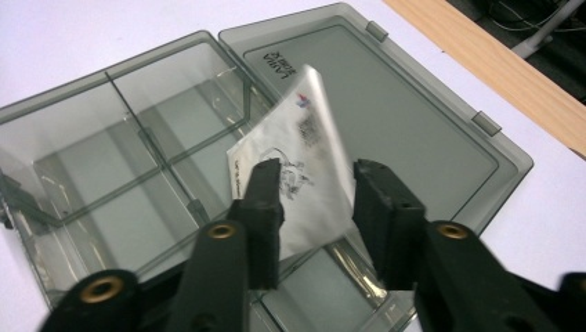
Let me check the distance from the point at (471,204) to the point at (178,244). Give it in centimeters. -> 18.4cm
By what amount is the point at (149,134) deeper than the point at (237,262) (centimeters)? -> 13.4cm
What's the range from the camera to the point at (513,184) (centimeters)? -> 20.3cm
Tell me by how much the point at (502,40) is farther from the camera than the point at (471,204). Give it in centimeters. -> 112.1cm
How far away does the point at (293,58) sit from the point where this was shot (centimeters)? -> 23.0cm
